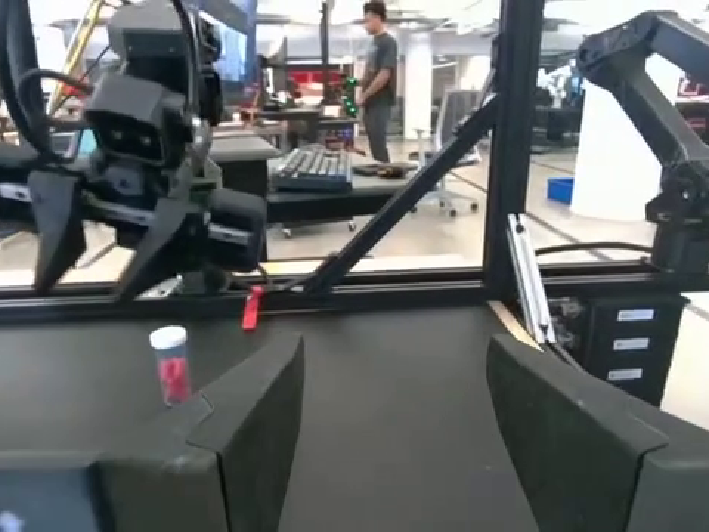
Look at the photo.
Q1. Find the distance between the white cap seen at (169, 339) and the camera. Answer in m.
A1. about 0.371m

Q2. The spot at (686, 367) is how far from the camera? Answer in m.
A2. about 1.870m

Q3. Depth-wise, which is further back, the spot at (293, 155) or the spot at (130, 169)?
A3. the spot at (293, 155)

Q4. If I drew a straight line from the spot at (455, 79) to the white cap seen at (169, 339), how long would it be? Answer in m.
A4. about 4.652m

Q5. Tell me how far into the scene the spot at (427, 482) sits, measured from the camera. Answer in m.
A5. about 0.309m

